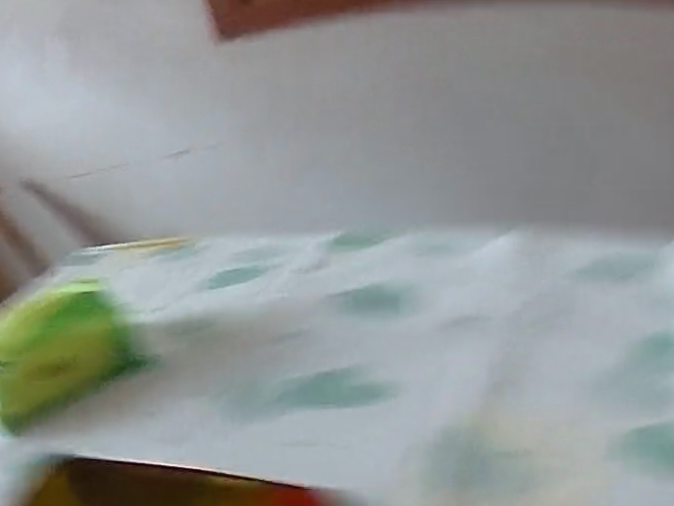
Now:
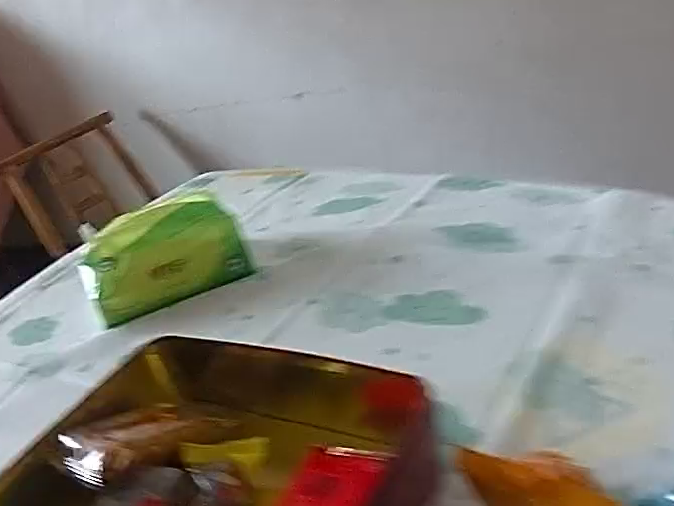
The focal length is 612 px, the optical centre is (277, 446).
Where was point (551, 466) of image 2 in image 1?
out of view
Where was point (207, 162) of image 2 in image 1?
[92, 230]
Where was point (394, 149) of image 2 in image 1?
[278, 202]
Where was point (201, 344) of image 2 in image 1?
[99, 463]
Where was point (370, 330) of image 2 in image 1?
[275, 420]
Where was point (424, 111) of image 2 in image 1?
[307, 161]
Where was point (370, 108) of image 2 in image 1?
[252, 163]
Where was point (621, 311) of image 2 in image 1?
[530, 371]
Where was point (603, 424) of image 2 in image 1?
[526, 500]
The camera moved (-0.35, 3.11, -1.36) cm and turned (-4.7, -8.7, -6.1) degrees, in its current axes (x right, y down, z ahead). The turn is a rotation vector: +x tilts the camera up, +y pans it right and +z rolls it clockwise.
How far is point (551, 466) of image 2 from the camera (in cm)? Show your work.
In image 1: out of view, so can't triangulate
Estimated depth ≈ 21.9 cm
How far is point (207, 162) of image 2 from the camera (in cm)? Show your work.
In image 1: (92, 230)
Lens distortion: too large to triangulate
Estimated depth ≈ 163.7 cm
